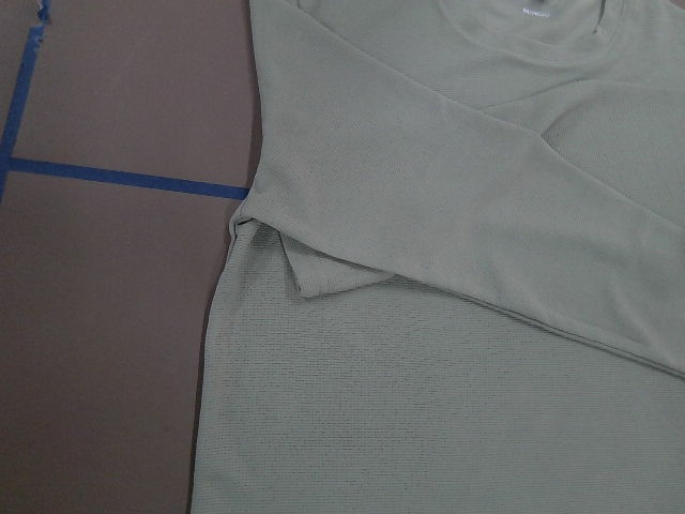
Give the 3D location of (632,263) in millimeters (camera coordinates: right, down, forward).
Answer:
(247, 3, 426)

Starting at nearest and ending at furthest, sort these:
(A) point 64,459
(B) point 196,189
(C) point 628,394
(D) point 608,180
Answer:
(A) point 64,459 → (B) point 196,189 → (C) point 628,394 → (D) point 608,180

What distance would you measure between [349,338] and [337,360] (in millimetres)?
18

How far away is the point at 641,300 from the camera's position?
420mm

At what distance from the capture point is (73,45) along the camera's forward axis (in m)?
0.383

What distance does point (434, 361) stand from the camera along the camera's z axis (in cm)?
37.9

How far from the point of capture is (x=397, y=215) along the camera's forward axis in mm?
398

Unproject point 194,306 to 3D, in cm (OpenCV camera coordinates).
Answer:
(-10.7, 3.4, 35.9)

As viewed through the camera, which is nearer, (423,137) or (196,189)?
(196,189)

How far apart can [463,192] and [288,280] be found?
163mm

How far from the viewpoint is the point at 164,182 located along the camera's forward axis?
1.226 ft

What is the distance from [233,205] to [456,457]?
0.252 meters

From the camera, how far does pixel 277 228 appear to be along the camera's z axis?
37.6cm

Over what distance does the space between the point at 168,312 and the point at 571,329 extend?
313 mm

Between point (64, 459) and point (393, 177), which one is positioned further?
point (393, 177)

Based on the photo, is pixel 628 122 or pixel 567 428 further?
pixel 628 122

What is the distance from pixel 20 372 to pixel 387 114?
332mm

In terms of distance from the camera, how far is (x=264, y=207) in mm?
377

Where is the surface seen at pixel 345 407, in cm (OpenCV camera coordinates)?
(0.2, 10.7, 36.1)

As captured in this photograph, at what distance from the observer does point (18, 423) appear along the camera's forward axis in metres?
0.325

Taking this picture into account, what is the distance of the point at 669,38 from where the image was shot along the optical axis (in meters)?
0.487

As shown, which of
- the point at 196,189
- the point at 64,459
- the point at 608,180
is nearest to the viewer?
the point at 64,459

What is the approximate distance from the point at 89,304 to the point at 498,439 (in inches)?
12.33
